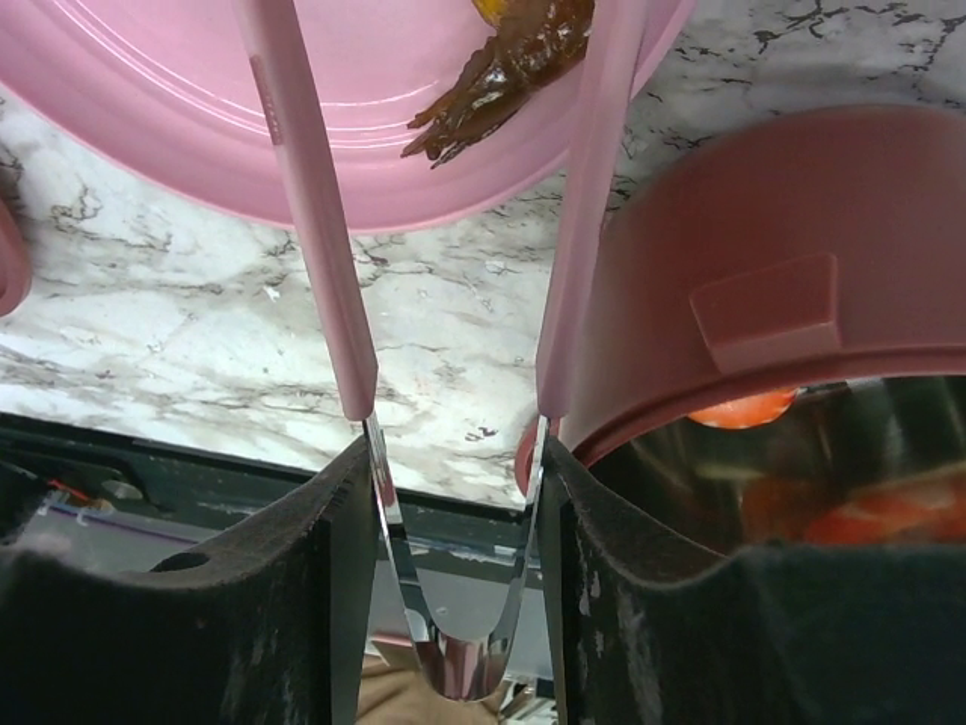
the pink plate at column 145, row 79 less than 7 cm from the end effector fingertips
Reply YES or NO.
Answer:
NO
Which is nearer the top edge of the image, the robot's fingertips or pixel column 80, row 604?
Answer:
the robot's fingertips
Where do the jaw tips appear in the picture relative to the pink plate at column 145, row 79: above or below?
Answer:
below
